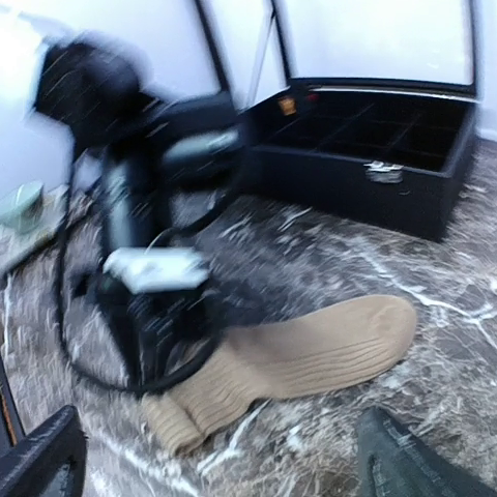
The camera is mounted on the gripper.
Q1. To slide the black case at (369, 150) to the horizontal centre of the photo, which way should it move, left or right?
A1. Left

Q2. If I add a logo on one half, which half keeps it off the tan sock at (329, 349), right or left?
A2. Left

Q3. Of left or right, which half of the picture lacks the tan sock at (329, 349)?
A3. Left

